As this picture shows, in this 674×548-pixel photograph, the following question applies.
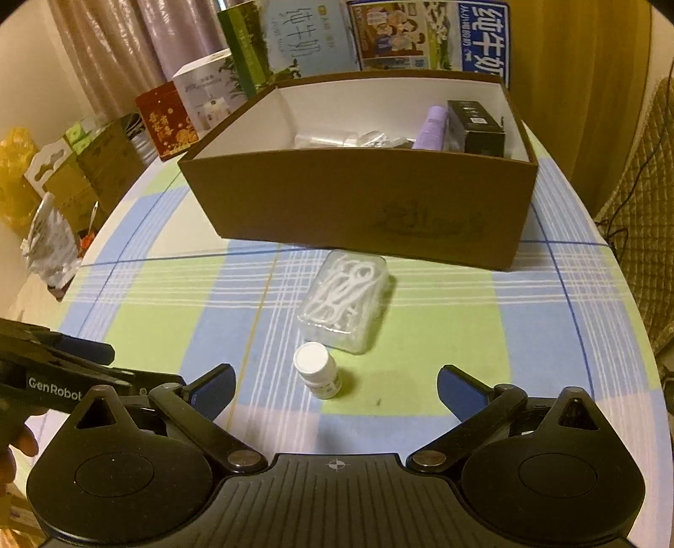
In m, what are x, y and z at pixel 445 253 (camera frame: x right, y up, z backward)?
(0.100, 0.036, -0.278)

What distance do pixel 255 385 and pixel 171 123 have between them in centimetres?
58.1

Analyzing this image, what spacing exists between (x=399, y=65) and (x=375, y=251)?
391 mm

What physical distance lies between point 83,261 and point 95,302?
5.90 inches

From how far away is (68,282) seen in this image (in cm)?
79.6

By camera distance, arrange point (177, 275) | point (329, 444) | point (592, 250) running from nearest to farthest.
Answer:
point (329, 444) → point (592, 250) → point (177, 275)

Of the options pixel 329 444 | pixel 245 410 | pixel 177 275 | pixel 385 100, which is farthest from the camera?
pixel 385 100

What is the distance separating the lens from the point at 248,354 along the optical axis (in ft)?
0.88

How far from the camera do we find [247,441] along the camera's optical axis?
22.0 centimetres

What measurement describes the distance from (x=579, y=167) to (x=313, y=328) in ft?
2.79

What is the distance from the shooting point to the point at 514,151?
24.7 centimetres

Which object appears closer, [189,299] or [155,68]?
[189,299]

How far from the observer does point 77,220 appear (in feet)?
3.06

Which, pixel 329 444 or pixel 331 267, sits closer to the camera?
pixel 329 444

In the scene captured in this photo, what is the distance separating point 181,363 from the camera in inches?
10.85

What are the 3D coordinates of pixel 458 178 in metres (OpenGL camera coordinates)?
(0.089, 0.083, -0.209)

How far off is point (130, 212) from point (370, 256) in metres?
0.48

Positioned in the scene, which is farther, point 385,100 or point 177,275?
point 385,100

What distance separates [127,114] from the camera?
1277mm

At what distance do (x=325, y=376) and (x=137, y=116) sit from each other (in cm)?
159.6

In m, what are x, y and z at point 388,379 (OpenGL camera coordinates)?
(0.040, -0.067, -0.233)

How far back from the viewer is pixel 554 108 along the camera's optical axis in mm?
508

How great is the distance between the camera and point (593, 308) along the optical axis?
0.22 meters
